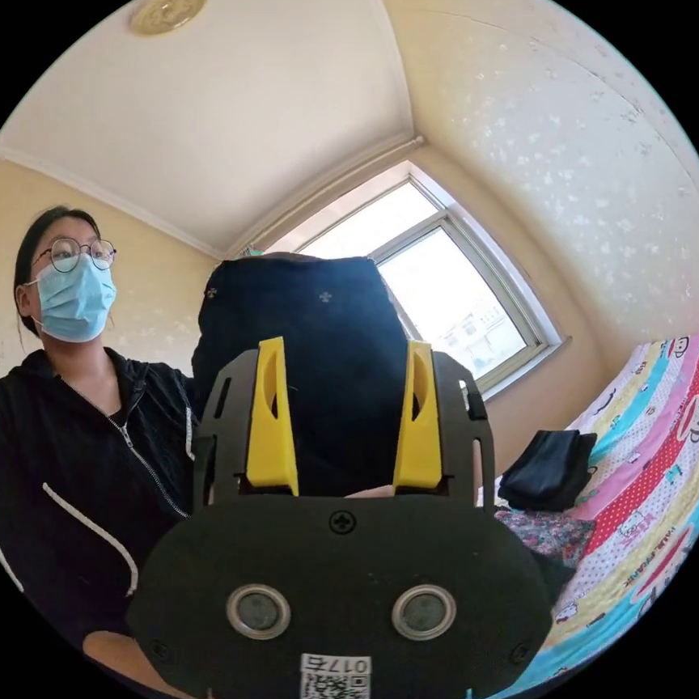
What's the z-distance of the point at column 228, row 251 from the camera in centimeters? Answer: 169 cm
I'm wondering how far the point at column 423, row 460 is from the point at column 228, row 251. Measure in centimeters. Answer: 215 cm
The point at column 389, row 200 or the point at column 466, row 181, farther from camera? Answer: The point at column 389, row 200
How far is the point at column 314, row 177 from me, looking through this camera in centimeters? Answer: 151 cm
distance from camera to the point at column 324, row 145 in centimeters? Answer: 128 cm
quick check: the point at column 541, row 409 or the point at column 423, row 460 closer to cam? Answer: The point at column 423, row 460
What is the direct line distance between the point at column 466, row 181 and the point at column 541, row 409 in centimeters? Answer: 160 cm
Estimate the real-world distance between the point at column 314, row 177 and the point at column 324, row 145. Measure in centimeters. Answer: 29 cm
